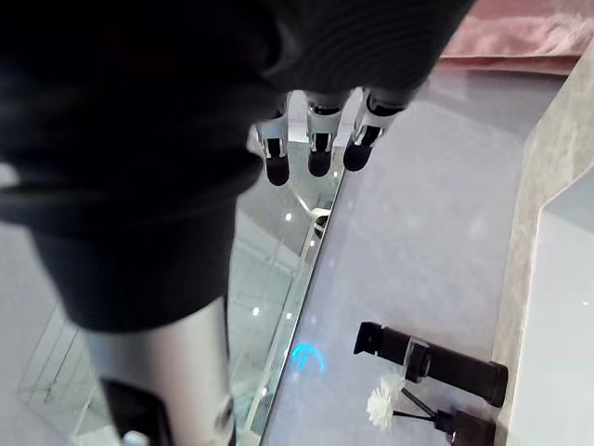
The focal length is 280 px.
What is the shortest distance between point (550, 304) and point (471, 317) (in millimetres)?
131

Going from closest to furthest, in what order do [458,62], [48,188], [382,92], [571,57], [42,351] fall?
[48,188] < [382,92] < [571,57] < [458,62] < [42,351]

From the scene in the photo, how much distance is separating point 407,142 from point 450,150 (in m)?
0.079

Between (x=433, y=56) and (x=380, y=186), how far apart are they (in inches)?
20.07

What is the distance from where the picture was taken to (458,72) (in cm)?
57.4

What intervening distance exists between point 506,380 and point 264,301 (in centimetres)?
38.2

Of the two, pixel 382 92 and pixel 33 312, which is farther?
pixel 33 312

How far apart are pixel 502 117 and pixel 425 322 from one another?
0.394m

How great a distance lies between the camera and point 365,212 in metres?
0.555

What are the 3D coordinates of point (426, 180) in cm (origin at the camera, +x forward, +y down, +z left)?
(52.9, -9.9, -25.6)

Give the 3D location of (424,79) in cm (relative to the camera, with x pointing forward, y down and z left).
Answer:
(8.6, -4.7, -4.1)

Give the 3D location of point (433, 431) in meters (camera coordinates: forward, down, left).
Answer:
(0.408, 0.286, -0.209)

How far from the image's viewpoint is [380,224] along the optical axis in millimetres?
535

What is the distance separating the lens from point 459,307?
444mm

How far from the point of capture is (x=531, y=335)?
314mm

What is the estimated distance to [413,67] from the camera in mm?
74

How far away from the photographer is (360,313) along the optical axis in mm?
496

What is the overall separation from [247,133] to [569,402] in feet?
1.354

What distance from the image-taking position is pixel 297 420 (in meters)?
0.479

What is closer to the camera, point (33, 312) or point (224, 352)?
point (224, 352)

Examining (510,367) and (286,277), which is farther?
(286,277)

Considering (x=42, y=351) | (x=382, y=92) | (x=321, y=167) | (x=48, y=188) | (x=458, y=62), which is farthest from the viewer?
(x=42, y=351)

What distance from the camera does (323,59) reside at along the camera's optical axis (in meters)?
0.067
